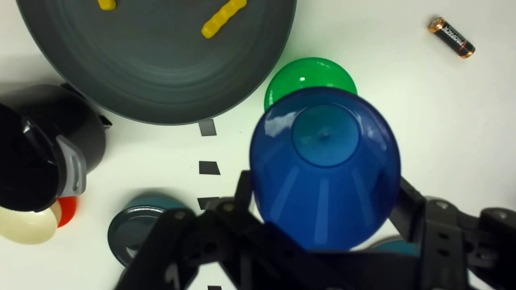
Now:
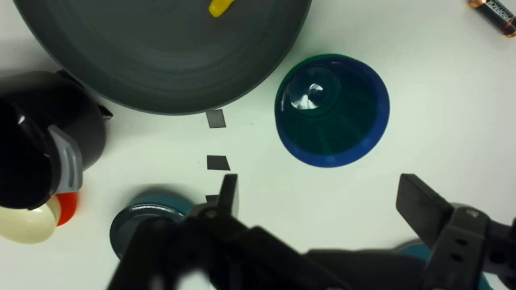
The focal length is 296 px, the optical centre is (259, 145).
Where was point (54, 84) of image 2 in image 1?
[59, 97]
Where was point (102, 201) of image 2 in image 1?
[100, 204]
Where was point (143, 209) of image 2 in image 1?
[139, 211]
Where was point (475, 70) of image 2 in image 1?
[436, 85]
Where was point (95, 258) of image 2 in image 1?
[93, 259]
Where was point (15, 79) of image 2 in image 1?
[24, 92]
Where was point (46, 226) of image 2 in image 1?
[48, 228]
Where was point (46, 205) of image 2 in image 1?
[49, 208]
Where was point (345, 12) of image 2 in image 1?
[322, 34]
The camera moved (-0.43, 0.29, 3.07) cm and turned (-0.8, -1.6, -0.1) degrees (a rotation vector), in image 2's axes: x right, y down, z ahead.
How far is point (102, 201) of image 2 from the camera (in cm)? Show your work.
Match in image 1: (100, 204)
Lens distortion: small
With the camera's turn undone = (100, 204) rotated by (0.8, 1.6, 0.1) degrees = (111, 199)
Disparity in x = 111 - 102 = 9 px, too small to triangulate
Estimated depth: about 35.6 cm
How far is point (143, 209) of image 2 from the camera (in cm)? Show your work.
Match in image 1: (139, 211)
Lens distortion: small
With the camera's turn undone = (139, 211) rotated by (0.8, 1.6, 0.1) degrees = (149, 206)
Disparity in x = 149 - 143 = 6 px, too small to triangulate
Estimated depth: about 31.5 cm
